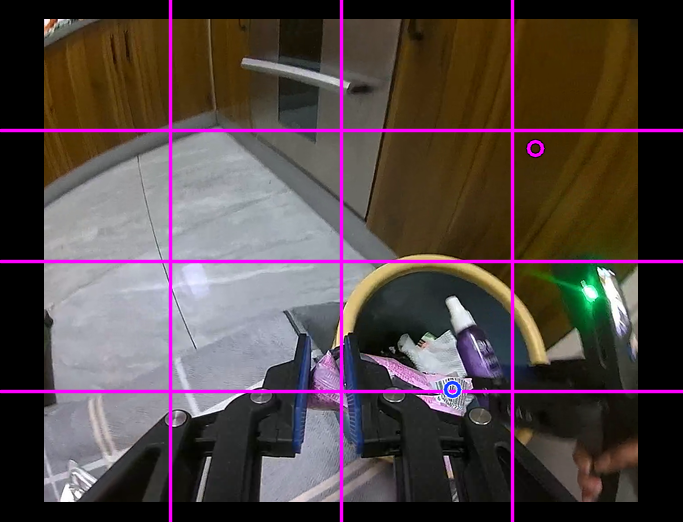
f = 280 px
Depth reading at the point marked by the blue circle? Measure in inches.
6.2 inches
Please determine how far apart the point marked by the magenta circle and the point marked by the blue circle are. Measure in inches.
11.6 inches
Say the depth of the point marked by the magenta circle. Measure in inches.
10.1 inches
